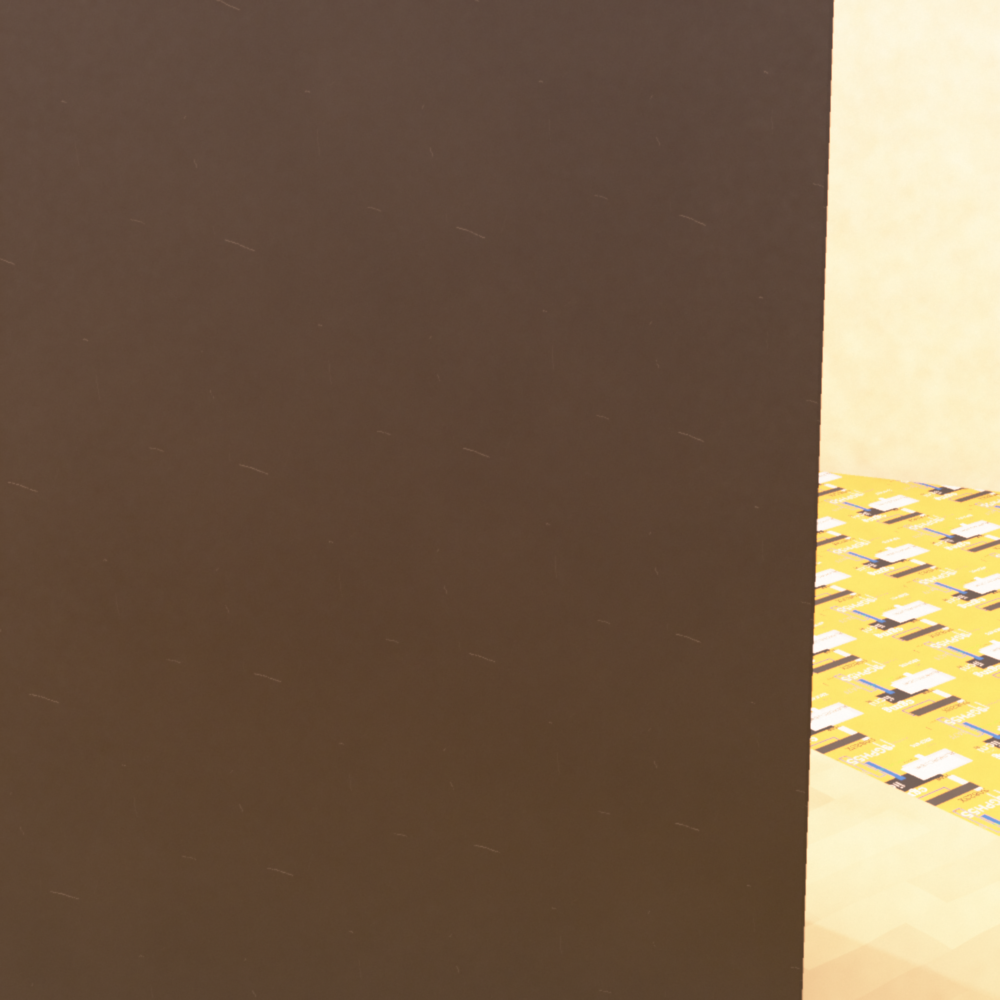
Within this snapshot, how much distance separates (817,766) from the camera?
109.2 centimetres

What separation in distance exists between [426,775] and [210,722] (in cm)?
8.3

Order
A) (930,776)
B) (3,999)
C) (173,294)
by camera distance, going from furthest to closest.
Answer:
(930,776) → (3,999) → (173,294)

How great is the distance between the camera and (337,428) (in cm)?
66.6

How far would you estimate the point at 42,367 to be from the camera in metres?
0.641

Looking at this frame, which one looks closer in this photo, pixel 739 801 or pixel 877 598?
pixel 739 801

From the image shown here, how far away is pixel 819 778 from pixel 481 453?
0.472 meters

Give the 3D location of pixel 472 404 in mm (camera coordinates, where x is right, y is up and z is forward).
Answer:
(-10, 33, 673)

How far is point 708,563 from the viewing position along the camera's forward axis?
27.88 inches

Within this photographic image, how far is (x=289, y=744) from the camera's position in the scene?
699mm

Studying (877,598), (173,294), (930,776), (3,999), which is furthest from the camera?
(877,598)

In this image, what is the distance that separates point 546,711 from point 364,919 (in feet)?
0.347

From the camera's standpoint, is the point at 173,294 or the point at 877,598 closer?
the point at 173,294

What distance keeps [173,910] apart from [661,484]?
0.238 meters

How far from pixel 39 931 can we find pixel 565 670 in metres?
0.214

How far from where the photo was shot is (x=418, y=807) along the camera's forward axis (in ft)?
2.351

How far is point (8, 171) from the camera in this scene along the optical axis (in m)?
0.620

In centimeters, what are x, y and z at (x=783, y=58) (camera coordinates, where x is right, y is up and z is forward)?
(9.6, 15.0, 65.6)

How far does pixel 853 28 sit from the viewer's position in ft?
11.434

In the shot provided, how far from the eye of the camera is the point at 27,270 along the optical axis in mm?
630

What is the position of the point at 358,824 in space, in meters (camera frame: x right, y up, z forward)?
(-0.052, -0.120, 0.714)

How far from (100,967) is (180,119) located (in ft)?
1.022

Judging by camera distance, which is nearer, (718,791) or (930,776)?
(718,791)
